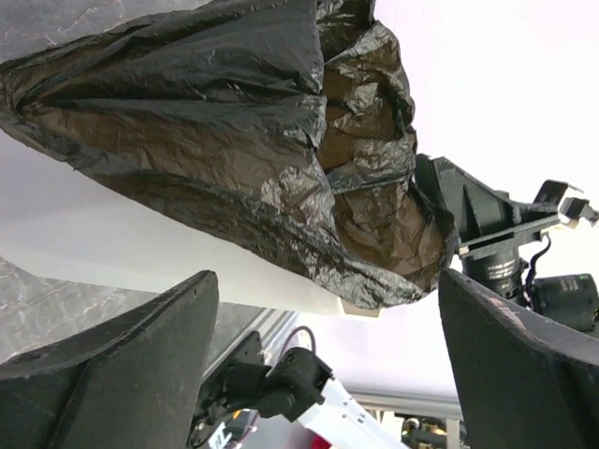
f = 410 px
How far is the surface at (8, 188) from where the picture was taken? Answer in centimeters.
~27.5 cm
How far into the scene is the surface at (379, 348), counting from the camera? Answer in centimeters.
~85.6 cm
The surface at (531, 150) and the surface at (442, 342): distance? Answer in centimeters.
~40.9 cm
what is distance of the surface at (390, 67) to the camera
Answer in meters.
~0.304 m
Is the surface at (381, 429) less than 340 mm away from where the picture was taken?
no
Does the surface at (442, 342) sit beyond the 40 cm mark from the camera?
yes
